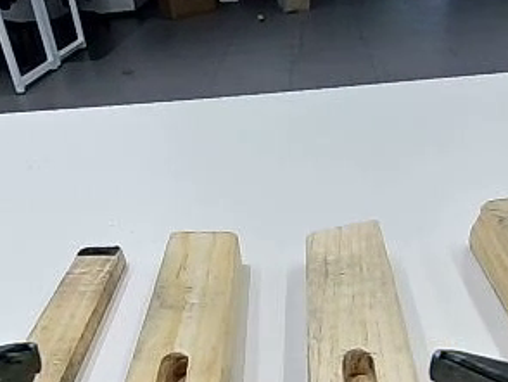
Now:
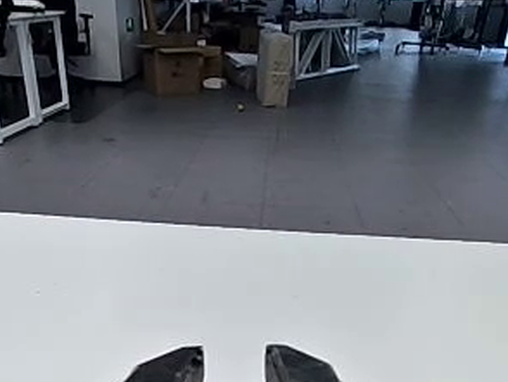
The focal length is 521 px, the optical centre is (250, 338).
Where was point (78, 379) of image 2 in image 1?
[62, 218]
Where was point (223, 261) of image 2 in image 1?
[197, 121]
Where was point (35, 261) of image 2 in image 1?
[28, 142]
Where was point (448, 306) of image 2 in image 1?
[407, 129]
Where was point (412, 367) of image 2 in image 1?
[360, 179]
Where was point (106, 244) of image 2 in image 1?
[91, 122]
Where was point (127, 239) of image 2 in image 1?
[110, 116]
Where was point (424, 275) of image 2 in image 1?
[389, 108]
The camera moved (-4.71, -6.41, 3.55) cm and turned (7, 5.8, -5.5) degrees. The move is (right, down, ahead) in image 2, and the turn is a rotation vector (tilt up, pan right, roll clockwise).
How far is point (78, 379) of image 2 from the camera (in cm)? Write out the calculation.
Match in image 1: (62, 218)
Lens distortion: small
With the camera's turn undone = (62, 218) rotated by (-7, -5.8, 5.5) degrees = (15, 260)
Parallax in y = 260 - 379 = -119 px
Pixels from centre = 260 - 338 = -78 px
Depth = (focal length * move down - pixels from centre * move ahead) / parallax = (521 * (-6.41) - (-78) * 3.55) / (-119) = (-3339.61 - (-276.9)) / (-119) = -3062.71 / (-119) = 25.7 cm
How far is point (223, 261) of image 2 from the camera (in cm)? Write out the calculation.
Match in image 1: (197, 121)
Lens distortion: small
With the camera's turn undone = (197, 121) rotated by (-7, -5.8, 5.5) degrees = (164, 184)
Parallax in y = 184 - 261 = -77 px
Pixels from centre = 184 - 338 = -154 px
Depth = (focal length * move down - pixels from centre * move ahead) / parallax = (521 * (-6.41) - (-154) * 3.55) / (-77) = (-3339.61 - (-546.7)) / (-77) = -2792.91 / (-77) = 36.3 cm
